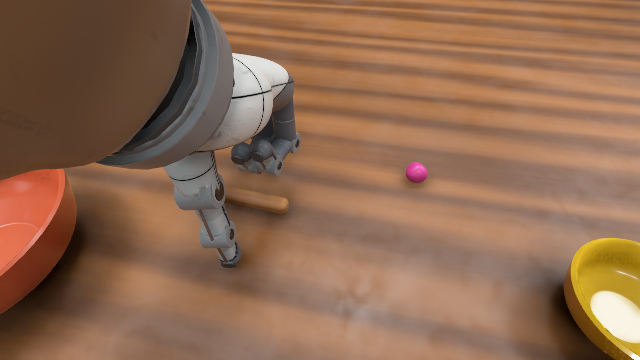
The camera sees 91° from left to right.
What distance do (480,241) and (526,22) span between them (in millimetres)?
404

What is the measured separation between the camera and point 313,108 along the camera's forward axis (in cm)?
35.2

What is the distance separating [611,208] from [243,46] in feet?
1.462

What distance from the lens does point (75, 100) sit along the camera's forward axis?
2.42 inches

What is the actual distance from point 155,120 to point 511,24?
53.9 cm

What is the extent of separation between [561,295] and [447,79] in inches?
10.21

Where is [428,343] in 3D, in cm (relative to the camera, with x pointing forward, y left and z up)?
(19.8, -6.8, -10.2)

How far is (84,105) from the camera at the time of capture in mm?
65

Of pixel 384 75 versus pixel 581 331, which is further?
pixel 384 75

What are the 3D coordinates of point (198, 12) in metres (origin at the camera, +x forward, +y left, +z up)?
(0.100, 0.038, 0.053)

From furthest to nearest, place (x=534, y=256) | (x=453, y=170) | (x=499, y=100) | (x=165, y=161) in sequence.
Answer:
1. (x=499, y=100)
2. (x=453, y=170)
3. (x=534, y=256)
4. (x=165, y=161)

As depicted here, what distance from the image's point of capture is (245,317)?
0.693 ft

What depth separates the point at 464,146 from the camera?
0.308 metres

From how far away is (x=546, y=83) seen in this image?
0.370 meters

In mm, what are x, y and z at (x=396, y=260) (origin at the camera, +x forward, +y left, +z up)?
(234, -56, -59)

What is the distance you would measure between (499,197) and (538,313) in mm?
95

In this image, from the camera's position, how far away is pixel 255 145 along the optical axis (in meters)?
0.208

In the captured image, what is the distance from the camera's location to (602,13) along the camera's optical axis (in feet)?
1.578

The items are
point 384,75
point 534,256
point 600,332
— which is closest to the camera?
point 600,332

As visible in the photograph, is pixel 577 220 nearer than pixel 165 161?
No

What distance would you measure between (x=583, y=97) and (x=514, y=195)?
0.603 ft

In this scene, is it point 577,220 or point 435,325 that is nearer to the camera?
point 435,325

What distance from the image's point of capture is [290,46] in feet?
1.454
